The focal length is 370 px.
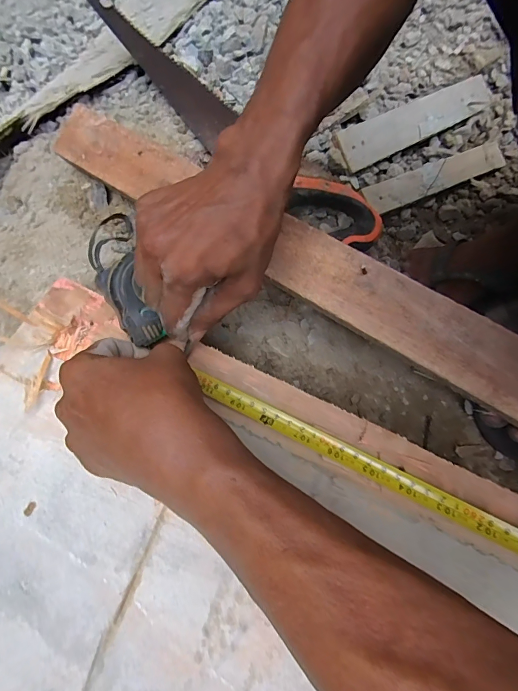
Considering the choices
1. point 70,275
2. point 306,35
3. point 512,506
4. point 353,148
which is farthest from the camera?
point 353,148

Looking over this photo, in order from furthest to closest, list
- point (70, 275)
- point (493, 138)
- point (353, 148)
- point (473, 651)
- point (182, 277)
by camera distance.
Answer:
point (493, 138) > point (353, 148) > point (70, 275) > point (182, 277) > point (473, 651)

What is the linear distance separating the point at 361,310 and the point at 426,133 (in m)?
0.411

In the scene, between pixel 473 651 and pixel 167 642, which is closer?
pixel 473 651

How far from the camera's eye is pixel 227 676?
8.48 inches

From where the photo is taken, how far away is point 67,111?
1.654ft

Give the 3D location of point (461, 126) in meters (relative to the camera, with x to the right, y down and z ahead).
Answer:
(0.326, -0.353, 0.593)

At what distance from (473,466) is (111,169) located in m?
0.495

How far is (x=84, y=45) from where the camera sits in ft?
2.203

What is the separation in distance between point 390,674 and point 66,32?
39.53 inches

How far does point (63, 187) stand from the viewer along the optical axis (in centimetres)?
41.3

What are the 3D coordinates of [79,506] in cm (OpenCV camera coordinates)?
(-12.0, 10.8, 24.7)

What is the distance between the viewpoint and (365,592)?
124 millimetres

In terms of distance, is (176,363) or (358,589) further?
(176,363)

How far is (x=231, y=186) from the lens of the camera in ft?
0.681

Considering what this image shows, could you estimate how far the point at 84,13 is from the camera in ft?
2.331

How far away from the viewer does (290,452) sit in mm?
260

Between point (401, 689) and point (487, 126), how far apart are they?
2.545 ft

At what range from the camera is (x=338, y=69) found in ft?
0.752

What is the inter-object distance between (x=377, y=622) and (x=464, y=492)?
169mm

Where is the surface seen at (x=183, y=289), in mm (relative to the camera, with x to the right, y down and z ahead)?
(-43, -32, 207)

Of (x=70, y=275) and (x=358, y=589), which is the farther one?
(x=70, y=275)

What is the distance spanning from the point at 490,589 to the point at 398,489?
8.0cm
